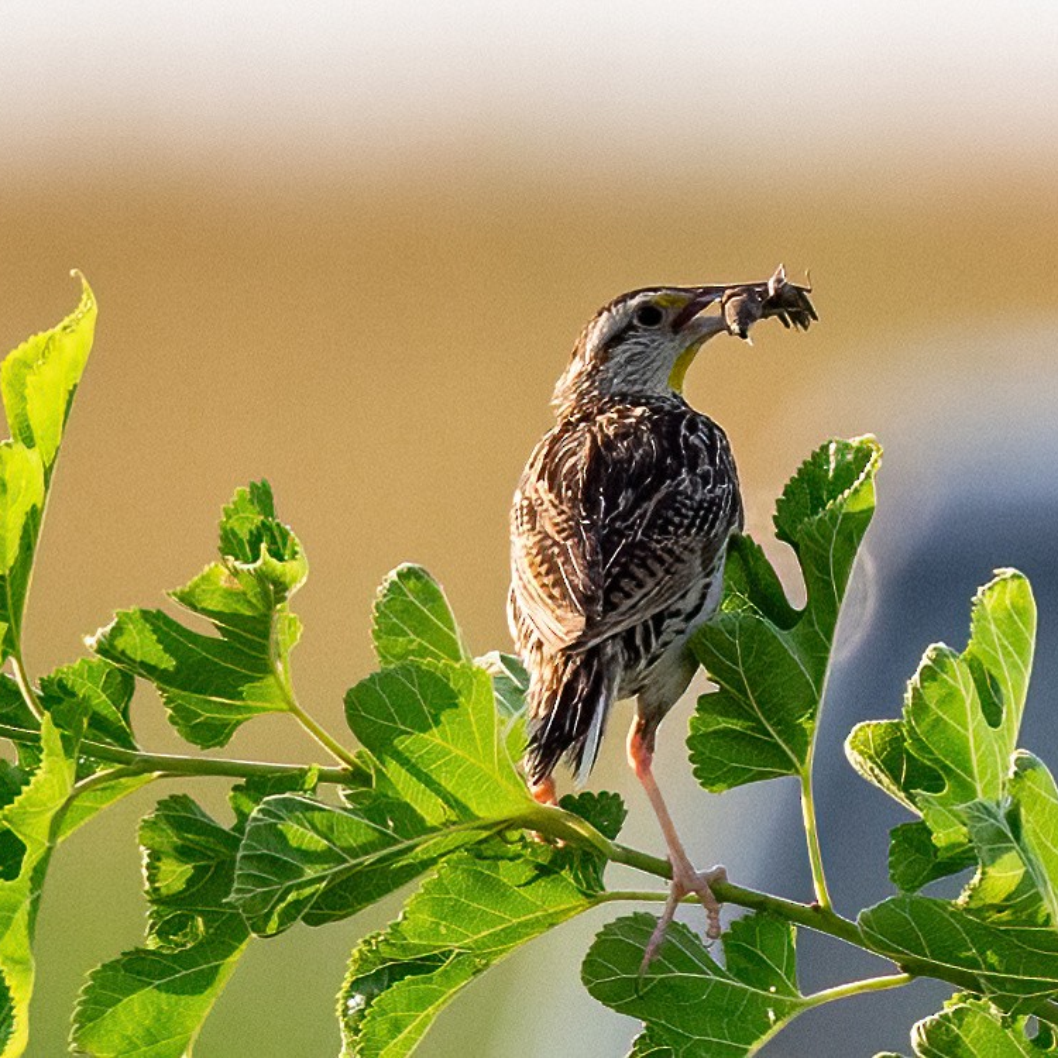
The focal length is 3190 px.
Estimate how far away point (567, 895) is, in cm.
78.1
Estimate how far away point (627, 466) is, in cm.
128.1
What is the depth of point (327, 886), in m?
0.739
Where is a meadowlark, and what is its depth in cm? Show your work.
Pixel: (627, 538)
Opposite edges: (648, 961), (662, 289)
Span in the image = √((662 - 648)² + (961 - 289)²) = 672 px
Actual span ≈ 25.3 cm
Depth = focal length · actual span / span in the image = 3190 · 25.3 / 672 = 120.1 cm
